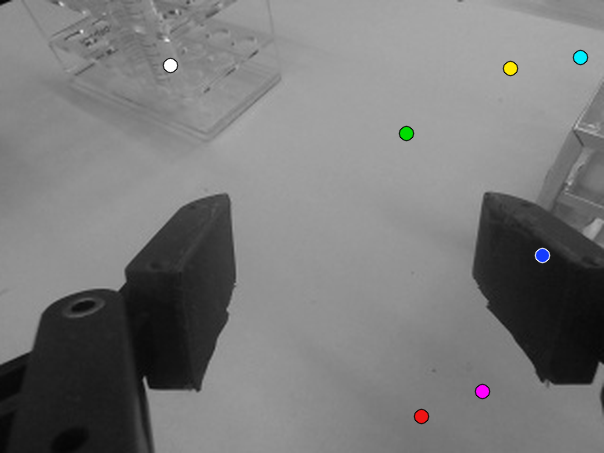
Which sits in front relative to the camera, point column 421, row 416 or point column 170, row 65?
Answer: point column 421, row 416
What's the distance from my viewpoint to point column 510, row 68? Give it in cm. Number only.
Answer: 28.4
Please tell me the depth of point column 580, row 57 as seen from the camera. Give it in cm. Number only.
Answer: 28.4
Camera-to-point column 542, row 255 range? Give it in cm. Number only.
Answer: 7.6
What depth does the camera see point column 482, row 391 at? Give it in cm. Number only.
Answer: 15.8
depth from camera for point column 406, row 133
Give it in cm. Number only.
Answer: 25.4
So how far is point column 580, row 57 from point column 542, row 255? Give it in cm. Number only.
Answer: 29.0
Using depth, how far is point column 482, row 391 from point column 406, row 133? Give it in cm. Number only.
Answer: 15.7
